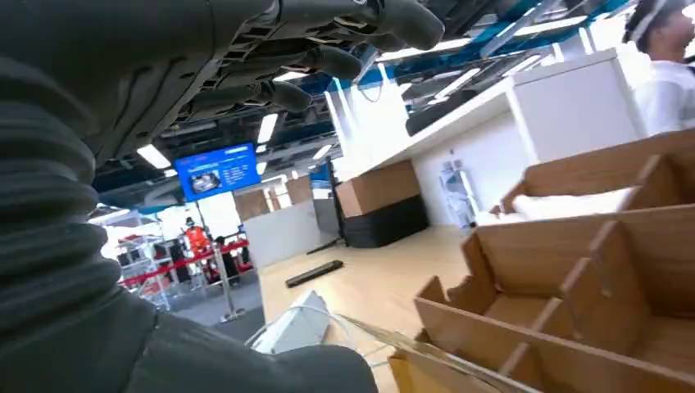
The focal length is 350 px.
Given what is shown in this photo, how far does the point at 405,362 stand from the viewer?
21.4cm

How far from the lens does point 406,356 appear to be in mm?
213

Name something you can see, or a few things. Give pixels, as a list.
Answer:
- organizer (574, 278)

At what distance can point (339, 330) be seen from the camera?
1.478ft

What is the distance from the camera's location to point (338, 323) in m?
0.471

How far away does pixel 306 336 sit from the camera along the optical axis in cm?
38.8

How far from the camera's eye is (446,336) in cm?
20.6

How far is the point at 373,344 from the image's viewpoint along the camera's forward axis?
14.95 inches
